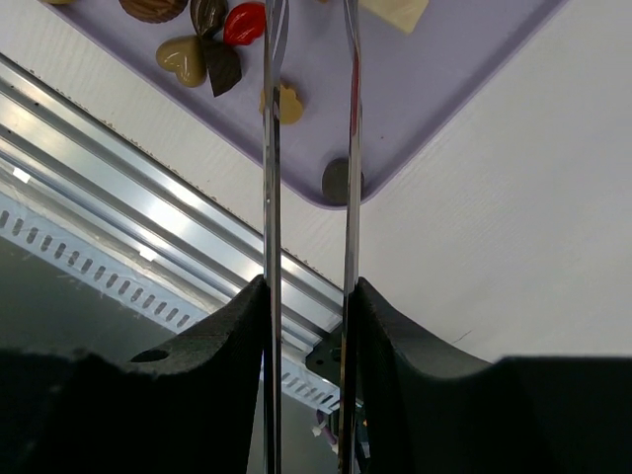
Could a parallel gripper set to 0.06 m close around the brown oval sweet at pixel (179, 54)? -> Yep
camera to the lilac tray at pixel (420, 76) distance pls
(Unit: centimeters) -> Around 23.0 cm
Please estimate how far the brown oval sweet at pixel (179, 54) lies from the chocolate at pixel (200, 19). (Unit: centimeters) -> Around 2.3 cm
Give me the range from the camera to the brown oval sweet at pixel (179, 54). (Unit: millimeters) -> Around 218 mm
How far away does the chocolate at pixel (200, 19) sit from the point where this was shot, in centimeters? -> Around 20.8 cm
